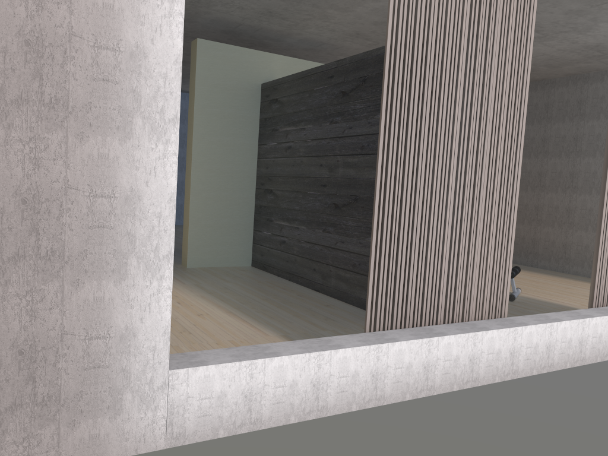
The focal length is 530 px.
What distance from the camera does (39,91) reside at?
1689mm

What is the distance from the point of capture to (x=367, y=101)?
4.37 metres

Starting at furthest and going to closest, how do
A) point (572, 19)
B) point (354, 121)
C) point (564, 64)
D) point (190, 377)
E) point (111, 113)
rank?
point (564, 64) > point (572, 19) > point (354, 121) > point (190, 377) > point (111, 113)

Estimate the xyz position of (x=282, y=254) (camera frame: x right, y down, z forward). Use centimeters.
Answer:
(-22, 28, 561)

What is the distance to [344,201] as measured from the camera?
4.64 m

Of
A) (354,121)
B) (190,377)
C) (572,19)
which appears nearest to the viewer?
(190,377)

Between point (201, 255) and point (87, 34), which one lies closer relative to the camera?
point (87, 34)

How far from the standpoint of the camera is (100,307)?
6.08 feet

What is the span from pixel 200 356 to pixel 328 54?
5.68 meters

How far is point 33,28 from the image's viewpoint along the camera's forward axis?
1665 mm

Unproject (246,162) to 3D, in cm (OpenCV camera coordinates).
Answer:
(-67, -76, 613)

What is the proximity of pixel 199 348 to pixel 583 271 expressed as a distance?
6.03 m

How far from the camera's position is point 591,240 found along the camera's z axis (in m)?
7.09

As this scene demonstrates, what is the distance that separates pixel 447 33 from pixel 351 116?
178cm

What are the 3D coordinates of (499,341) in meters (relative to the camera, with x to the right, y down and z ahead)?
(1.10, 0.64, 2.97)

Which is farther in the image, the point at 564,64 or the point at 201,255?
the point at 564,64

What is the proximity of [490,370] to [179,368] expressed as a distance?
5.92 ft

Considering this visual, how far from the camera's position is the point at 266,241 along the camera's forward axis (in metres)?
5.96

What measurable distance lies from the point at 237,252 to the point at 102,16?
4540 millimetres

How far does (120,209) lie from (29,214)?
283 mm

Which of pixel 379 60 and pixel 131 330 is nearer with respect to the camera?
pixel 131 330

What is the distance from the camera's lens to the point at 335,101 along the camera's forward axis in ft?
15.7

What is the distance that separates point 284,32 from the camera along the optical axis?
20.2ft
